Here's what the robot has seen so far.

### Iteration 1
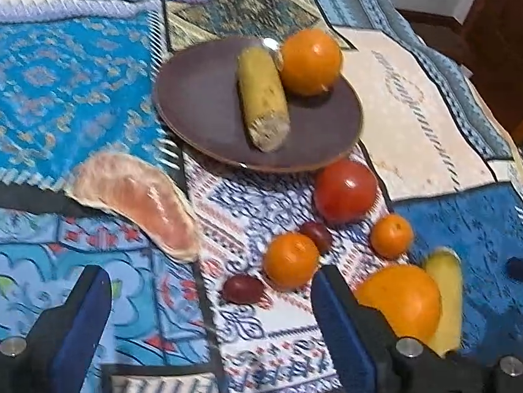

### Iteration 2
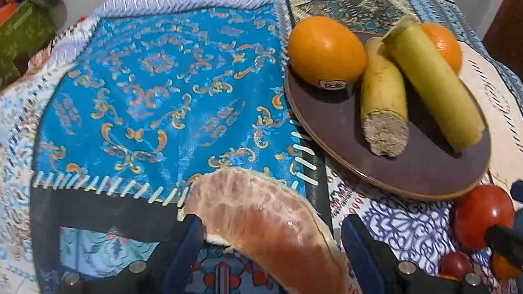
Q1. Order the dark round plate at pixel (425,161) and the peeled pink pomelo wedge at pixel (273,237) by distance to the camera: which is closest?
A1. The peeled pink pomelo wedge.

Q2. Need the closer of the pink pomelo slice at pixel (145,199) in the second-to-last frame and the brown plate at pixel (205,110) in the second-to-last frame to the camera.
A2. The pink pomelo slice.

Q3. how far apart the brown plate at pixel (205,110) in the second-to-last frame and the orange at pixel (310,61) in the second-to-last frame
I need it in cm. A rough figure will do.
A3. 11 cm.

